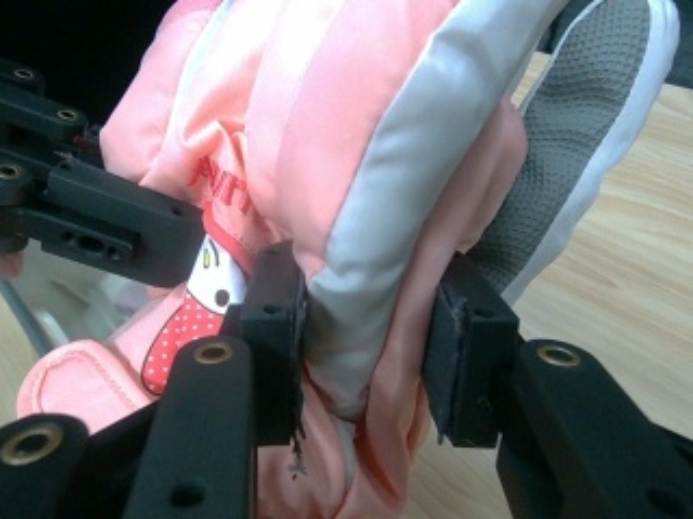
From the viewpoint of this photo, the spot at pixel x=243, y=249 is 8.8 centimetres away.
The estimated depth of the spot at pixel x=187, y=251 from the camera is 9.4 centimetres.
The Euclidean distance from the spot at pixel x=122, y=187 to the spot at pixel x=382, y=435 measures 7.1 centimetres.
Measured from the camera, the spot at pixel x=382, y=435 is 9.4 centimetres away.
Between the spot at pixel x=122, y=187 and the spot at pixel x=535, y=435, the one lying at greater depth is the spot at pixel x=122, y=187.
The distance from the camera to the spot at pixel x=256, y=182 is 8.4 centimetres.
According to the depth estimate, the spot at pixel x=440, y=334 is 8.5 centimetres from the camera.
